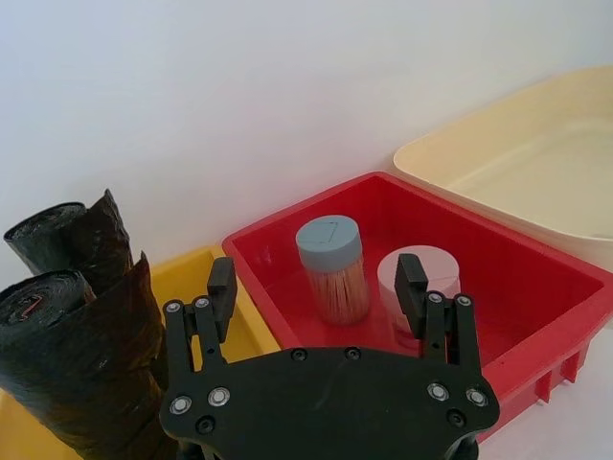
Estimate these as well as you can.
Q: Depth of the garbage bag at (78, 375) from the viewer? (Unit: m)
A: about 0.149 m
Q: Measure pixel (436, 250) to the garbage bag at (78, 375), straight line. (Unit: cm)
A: about 20.6 cm
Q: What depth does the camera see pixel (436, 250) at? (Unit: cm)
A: about 24.7 cm
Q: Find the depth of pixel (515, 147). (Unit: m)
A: about 0.486 m
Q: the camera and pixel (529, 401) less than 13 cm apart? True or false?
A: false
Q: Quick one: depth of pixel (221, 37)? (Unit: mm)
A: about 302 mm
